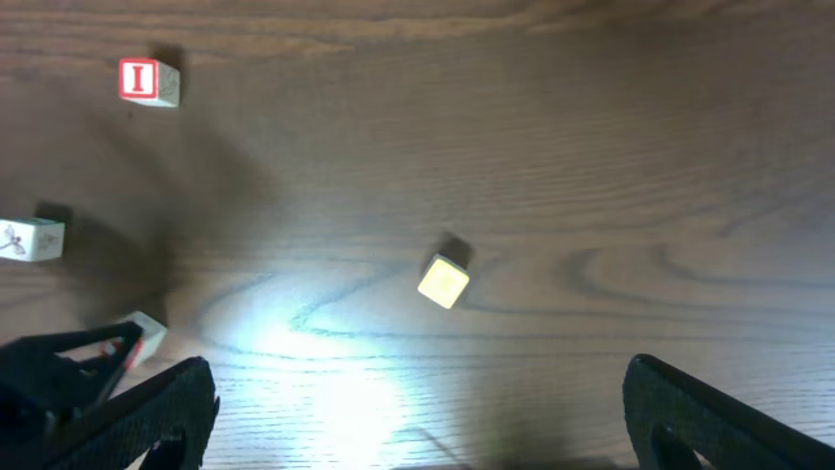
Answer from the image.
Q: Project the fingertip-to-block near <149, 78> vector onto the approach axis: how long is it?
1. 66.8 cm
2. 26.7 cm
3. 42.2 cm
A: 2
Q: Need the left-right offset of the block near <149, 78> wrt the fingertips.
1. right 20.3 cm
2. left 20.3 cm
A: 2
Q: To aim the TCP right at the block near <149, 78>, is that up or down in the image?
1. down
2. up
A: 2
